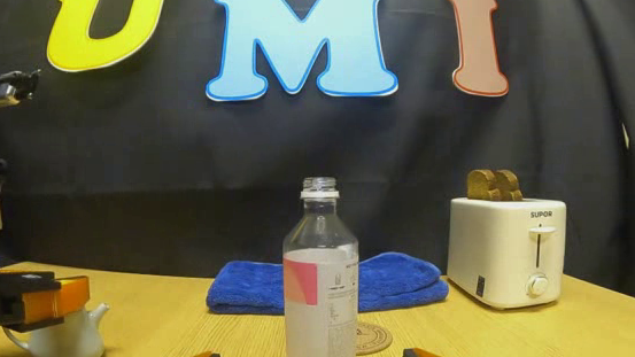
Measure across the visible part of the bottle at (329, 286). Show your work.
Real span ≈ 5.4 cm
Endpoints: (283, 286), (357, 286)
Span in pixels = 357 - 283 = 74 px
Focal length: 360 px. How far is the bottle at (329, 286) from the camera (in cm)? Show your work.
Distance from the camera = focal length × real span / span in pixels = 360 × 5.4 / 74 = 26.3 cm
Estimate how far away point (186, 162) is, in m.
0.634
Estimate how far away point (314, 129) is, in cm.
64.6
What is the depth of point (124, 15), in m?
0.602
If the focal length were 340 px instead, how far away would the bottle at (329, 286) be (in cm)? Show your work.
Distance from the camera = focal length × real span / span in pixels = 340 × 5.4 / 74 = 24.8 cm
